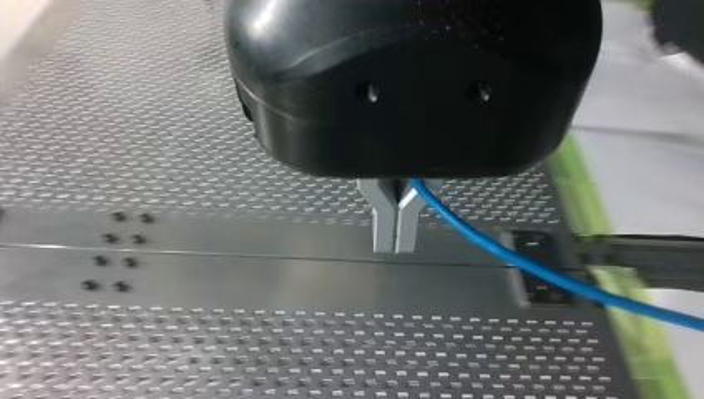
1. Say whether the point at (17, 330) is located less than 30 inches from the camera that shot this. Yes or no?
Yes
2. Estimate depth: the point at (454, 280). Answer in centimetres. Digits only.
55.0
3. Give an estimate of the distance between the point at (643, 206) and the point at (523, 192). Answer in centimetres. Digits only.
15.5
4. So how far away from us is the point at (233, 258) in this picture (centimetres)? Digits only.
54.3
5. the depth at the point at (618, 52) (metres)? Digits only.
0.937
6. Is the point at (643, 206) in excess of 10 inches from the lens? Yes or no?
Yes
